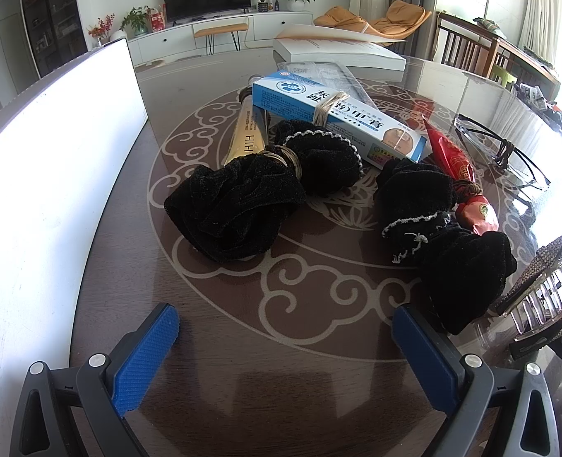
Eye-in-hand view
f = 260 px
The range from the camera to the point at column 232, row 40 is 206 cm.
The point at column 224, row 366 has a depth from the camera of 10 cm.
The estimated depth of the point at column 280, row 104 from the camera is 19 cm.
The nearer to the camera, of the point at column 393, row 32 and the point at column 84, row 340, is the point at column 84, row 340.
